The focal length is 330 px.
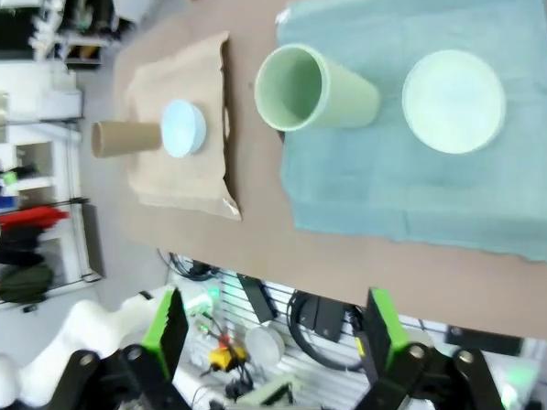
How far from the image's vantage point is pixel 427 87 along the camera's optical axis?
34.0cm

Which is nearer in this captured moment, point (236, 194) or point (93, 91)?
point (236, 194)

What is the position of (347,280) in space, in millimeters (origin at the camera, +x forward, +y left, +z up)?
(496, -114, -116)

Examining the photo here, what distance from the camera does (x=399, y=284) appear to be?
44.1 cm

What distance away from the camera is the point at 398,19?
0.37m

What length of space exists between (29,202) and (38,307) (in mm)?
1296

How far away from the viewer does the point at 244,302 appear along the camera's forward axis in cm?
87.3

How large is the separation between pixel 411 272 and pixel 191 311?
2.251 feet

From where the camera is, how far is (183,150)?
62.0cm

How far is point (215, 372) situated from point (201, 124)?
0.76 metres

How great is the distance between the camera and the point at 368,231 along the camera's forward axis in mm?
458

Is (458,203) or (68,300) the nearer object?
(458,203)

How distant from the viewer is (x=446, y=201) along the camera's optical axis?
0.36 m

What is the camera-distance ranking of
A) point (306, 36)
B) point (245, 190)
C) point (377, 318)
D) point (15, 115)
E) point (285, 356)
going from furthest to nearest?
1. point (15, 115)
2. point (285, 356)
3. point (245, 190)
4. point (306, 36)
5. point (377, 318)

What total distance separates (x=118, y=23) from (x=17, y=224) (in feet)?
7.55

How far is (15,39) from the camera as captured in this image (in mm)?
2544

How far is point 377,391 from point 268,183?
0.50 m

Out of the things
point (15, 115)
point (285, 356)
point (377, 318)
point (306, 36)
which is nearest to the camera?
point (377, 318)

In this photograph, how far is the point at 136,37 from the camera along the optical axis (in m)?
2.38

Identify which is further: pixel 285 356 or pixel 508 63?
pixel 285 356

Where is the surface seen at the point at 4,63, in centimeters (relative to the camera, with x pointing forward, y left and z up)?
(254.5, 294.0, 156.4)

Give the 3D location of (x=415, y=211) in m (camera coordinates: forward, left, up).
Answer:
(0.385, -0.174, -0.008)

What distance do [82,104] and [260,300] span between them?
3574 mm
